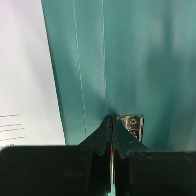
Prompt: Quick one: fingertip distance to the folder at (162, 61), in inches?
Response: Close to 2.7 inches.

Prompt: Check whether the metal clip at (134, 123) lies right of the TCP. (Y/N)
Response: Y.

